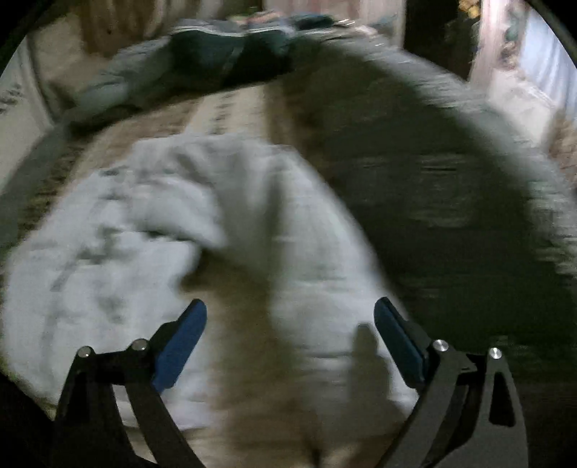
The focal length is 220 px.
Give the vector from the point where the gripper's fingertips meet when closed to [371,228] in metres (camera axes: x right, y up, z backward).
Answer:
(0.101, 0.049, -0.137)

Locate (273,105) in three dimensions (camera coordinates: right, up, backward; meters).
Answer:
(-0.049, 0.400, -0.576)

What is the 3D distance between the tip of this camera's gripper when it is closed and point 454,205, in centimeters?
14.9

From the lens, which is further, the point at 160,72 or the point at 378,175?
the point at 160,72

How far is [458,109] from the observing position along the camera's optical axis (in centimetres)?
13.6

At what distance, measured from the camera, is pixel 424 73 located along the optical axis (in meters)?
0.19

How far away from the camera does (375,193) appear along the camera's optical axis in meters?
0.26

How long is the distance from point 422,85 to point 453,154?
10.7cm

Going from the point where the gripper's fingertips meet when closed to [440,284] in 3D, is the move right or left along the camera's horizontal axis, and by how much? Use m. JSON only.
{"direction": "right", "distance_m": 0.128}

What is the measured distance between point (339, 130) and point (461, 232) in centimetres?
28.3

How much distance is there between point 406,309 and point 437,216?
0.10 metres

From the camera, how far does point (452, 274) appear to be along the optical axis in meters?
0.14

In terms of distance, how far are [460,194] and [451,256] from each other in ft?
0.17

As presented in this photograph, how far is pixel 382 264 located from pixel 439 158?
137 mm

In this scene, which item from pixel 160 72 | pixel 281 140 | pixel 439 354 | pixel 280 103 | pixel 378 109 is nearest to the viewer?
pixel 439 354

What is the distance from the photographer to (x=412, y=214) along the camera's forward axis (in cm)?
19.4

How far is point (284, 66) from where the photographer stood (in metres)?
0.72

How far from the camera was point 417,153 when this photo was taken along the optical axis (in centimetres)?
18.2

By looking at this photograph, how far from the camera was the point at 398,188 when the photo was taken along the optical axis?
0.702 ft

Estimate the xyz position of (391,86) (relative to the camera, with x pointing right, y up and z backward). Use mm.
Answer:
(127, 192, -209)

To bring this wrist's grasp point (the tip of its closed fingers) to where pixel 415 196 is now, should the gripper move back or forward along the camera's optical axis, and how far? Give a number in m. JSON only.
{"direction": "forward", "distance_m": 0.060}

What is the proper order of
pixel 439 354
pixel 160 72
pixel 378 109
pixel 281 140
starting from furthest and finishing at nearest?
1. pixel 160 72
2. pixel 281 140
3. pixel 378 109
4. pixel 439 354

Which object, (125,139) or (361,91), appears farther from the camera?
(125,139)

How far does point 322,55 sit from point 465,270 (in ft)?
1.85

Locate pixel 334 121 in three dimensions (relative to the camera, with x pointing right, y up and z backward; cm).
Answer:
(8.3, 22.1, -36.9)

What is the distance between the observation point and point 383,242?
9.49 inches

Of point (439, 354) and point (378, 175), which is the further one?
point (378, 175)
